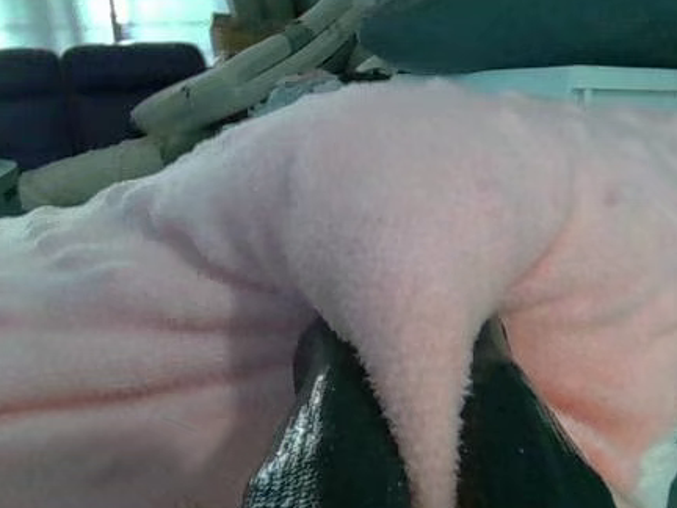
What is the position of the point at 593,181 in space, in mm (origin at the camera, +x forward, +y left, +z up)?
(106, -42, 12)

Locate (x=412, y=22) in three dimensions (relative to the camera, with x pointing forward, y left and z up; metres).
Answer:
(0.848, -0.098, 0.302)

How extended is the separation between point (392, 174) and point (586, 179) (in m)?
0.04

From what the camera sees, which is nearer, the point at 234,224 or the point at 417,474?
the point at 417,474

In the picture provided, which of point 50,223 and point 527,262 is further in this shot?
point 50,223

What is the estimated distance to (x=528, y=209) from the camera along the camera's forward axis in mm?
88

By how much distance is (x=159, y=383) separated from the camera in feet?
0.35

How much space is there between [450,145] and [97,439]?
73 millimetres

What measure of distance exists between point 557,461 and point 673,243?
0.235 feet

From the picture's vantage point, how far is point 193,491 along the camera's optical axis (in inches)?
3.83

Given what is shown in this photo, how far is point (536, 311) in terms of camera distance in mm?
104

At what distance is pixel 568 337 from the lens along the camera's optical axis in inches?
4.20

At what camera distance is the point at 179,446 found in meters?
0.10

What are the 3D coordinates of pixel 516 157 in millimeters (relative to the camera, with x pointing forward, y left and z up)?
(89, -25, 13)

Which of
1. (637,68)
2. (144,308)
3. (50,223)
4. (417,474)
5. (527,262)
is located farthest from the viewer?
(637,68)

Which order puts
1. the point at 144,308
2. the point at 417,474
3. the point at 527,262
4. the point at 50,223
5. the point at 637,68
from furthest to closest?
the point at 637,68 > the point at 50,223 > the point at 144,308 > the point at 527,262 > the point at 417,474

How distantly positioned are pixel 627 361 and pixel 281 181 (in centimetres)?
6.7

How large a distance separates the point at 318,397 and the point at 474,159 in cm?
3.8

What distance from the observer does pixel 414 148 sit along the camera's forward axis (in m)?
0.08

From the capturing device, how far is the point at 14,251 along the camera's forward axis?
15.3 centimetres

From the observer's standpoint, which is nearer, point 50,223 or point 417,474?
point 417,474

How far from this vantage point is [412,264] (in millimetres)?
68
